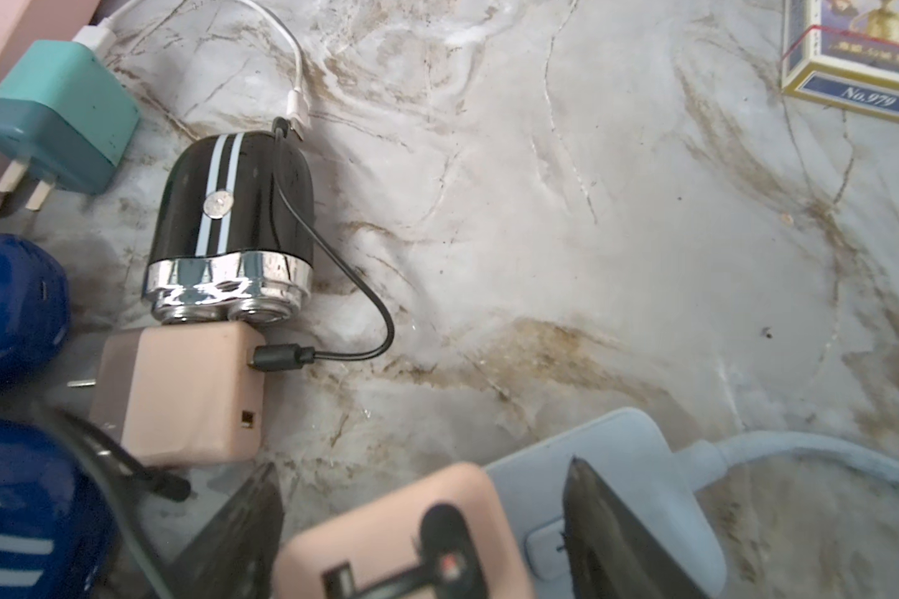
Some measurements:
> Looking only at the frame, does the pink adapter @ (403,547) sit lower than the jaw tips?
yep
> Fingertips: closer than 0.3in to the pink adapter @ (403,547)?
nope
